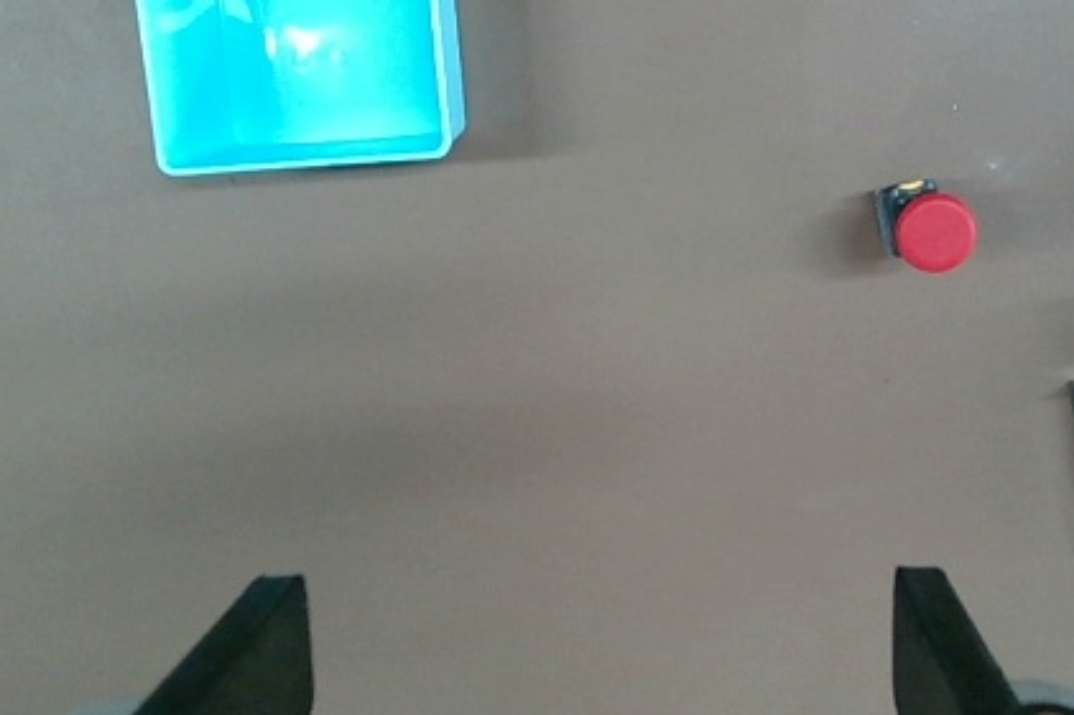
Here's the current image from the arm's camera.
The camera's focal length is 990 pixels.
### How much is the width of the red button in centimetres? Reply in plain English.
I'd put it at 3.9 centimeters.

### Quick one: depth of the red button in centimetres? Reply in plain English.
Approximately 47.6 centimeters.

